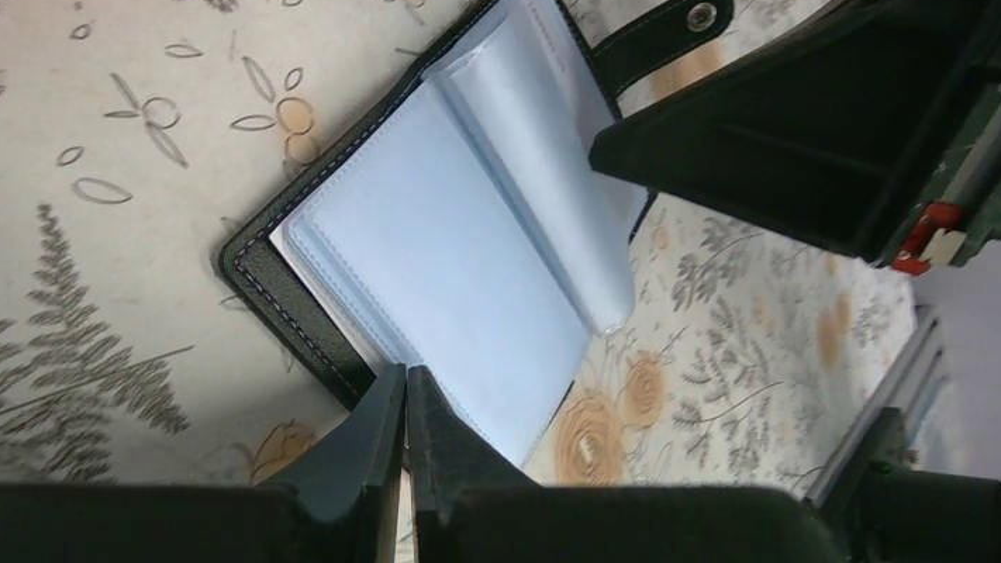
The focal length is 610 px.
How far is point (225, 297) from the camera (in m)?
0.13
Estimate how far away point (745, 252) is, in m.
0.30
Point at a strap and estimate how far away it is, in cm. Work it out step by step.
Position in the image: (687, 20)
Opposite edges: (650, 11), (677, 56)
Apparent size = √((677 − 650)² + (56 − 11)²) = 52 px
True size ≈ 1.8 cm
Distance from the camera = focal length × true size / apparent size = 610 × 1.8 / 52 = 21.1 cm
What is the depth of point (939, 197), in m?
0.15
